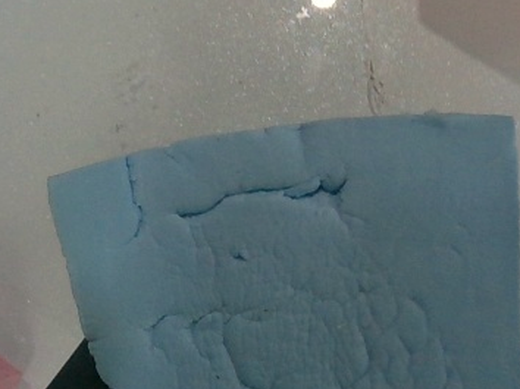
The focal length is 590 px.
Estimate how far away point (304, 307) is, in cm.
7.0
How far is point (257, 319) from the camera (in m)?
0.070
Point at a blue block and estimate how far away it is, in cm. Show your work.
Pixel: (297, 297)
Endpoints: (82, 325), (518, 306)
Apparent size = √((518 − 82)² + (325 − 306)²) = 436 px
Physical size ≈ 5.3 cm
Distance from the camera = focal length × physical size ÷ apparent size = 590 × 5.3 ÷ 436 = 7.2 cm
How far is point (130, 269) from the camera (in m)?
0.073
